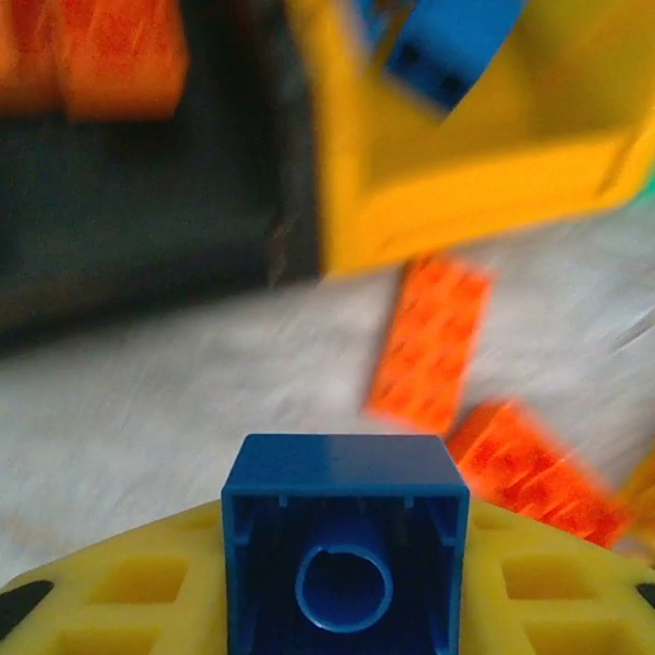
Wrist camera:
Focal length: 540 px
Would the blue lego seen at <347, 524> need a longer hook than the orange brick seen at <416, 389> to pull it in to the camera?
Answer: no
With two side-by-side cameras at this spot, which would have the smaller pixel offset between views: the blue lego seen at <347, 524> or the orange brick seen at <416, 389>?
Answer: the orange brick
